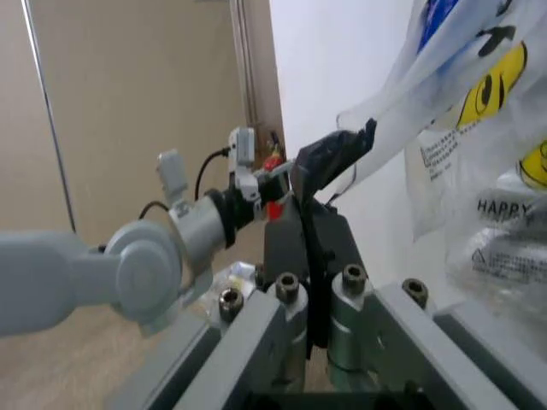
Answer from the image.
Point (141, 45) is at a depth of 1.8m.
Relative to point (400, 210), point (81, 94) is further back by 1.1m.
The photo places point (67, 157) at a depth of 1.8m.
